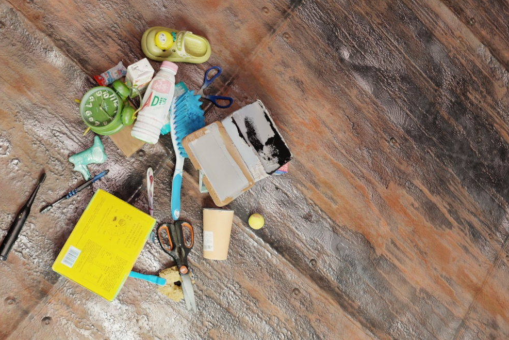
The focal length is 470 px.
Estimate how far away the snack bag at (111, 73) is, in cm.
117.8
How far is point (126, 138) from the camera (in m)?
1.168
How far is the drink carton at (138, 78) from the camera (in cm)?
114.6
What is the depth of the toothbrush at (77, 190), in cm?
111.7
